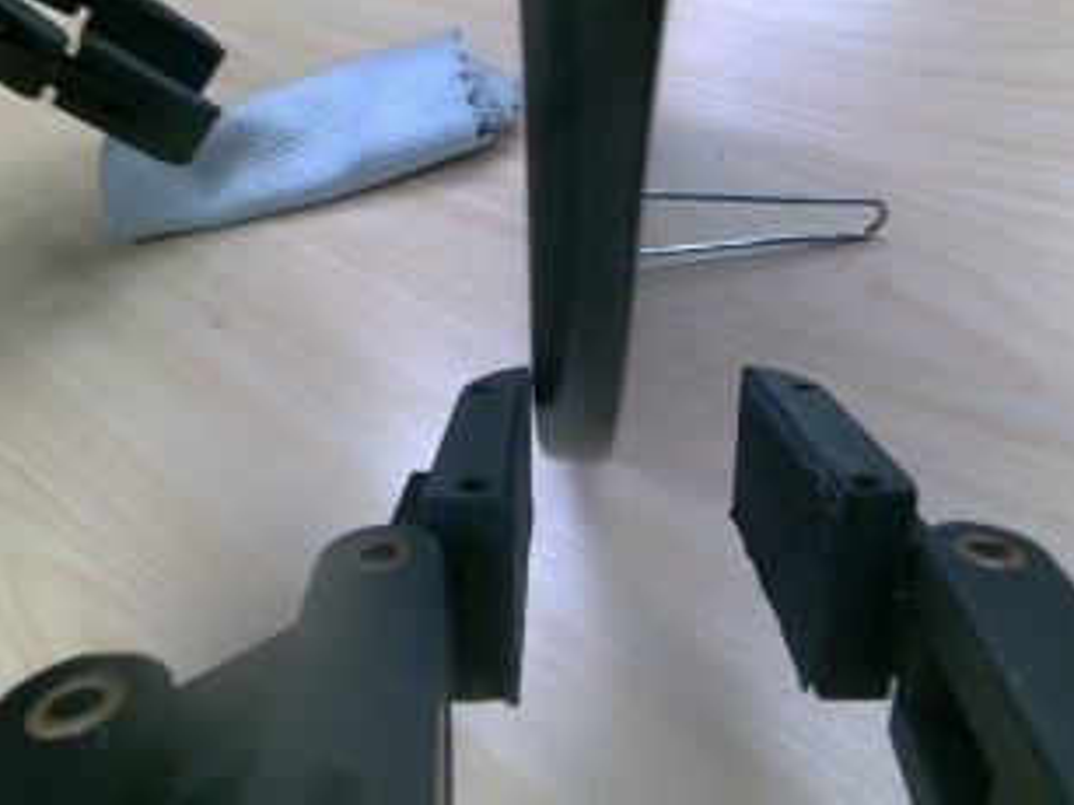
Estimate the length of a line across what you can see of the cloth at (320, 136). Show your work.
Physical span ≈ 13.9 cm
Edge pixels: (106, 208), (501, 76)
Span in pixels = √((501 - 106)² + (208 - 76)²) = 416 px
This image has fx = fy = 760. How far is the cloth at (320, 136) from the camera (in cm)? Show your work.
Distance = focal length · physical span / span in pixels = 760 · 13.9 / 416 = 25.4 cm
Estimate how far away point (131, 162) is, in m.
0.247
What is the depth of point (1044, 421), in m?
0.166
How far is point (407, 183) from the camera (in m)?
0.255
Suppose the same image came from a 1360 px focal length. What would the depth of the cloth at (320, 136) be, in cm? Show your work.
Distance = focal length · physical span / span in pixels = 1360 · 13.9 / 416 = 45.4 cm
